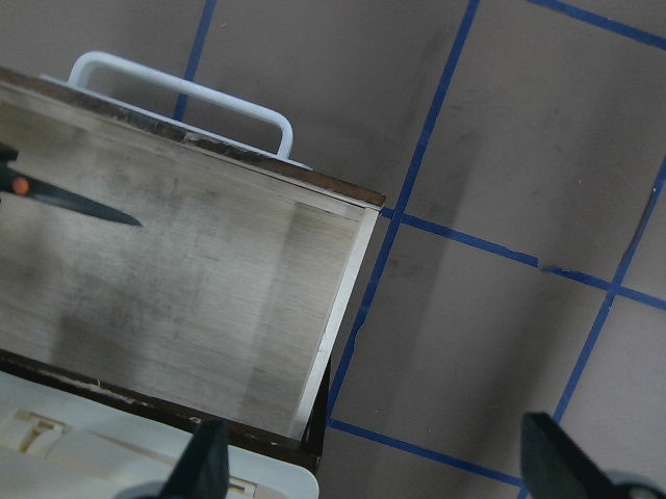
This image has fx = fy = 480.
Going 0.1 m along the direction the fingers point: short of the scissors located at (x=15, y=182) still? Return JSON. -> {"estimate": true}
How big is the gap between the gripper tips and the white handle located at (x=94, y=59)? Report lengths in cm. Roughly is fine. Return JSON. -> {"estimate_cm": 33}
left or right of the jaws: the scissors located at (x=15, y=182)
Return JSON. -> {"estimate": "left"}
